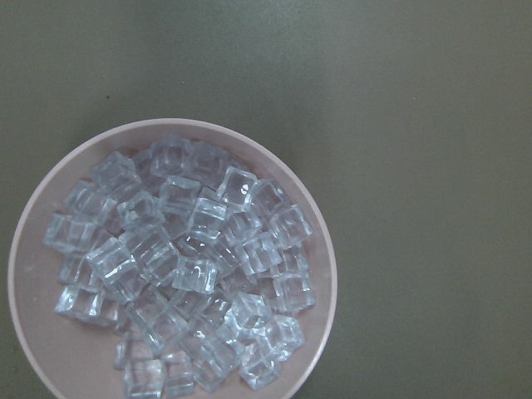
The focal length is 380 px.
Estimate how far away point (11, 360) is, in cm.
33.2
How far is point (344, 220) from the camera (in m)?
0.329
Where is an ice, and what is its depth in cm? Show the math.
Location: (190, 267)
Edges: (175, 272), (216, 278)
Apparent span = sqrt((216 - 175)^2 + (278 - 272)^2) = 41 px
True span ≈ 3.1 cm
Distance = focal length * true span / apparent span = 380 * 3.1 / 41 = 28.7 cm
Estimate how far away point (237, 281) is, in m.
0.278
